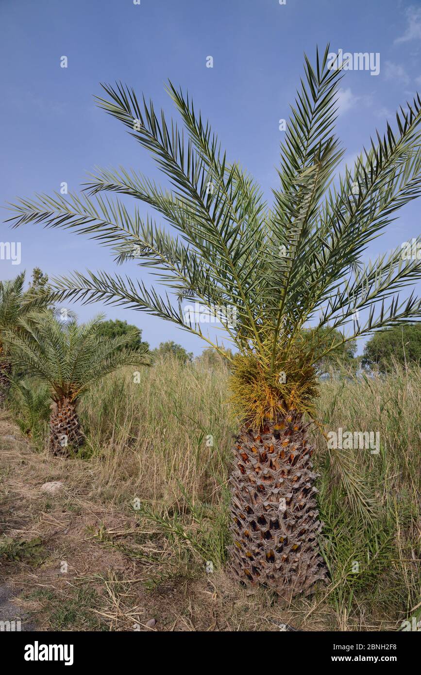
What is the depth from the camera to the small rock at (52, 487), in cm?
469.1
